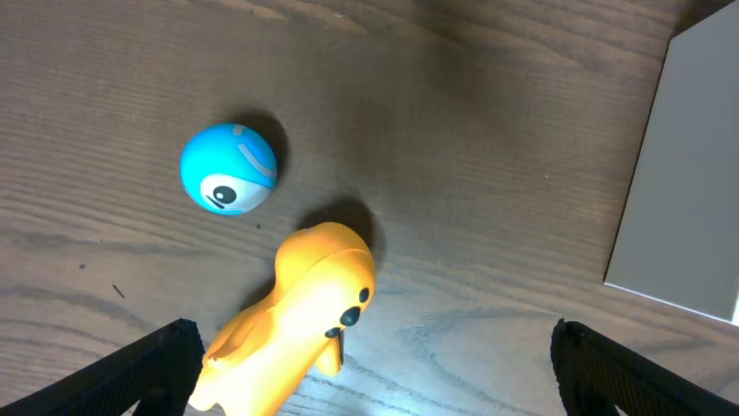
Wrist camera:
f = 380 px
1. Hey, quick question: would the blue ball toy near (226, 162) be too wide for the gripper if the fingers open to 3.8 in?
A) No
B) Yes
A
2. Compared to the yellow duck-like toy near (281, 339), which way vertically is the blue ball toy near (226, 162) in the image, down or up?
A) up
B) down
A
